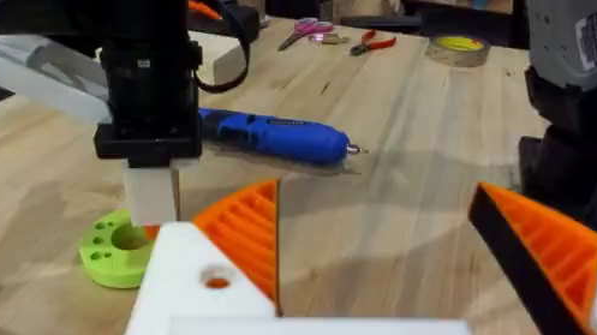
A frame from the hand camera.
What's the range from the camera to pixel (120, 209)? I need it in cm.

About 43 centimetres.

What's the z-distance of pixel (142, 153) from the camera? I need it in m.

About 0.27 metres.

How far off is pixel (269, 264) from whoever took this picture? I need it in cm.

About 15 centimetres.

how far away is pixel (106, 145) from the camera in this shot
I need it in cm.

About 26 centimetres.

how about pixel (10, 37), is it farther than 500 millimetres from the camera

No.

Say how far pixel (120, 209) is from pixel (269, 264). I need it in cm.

About 33 centimetres.

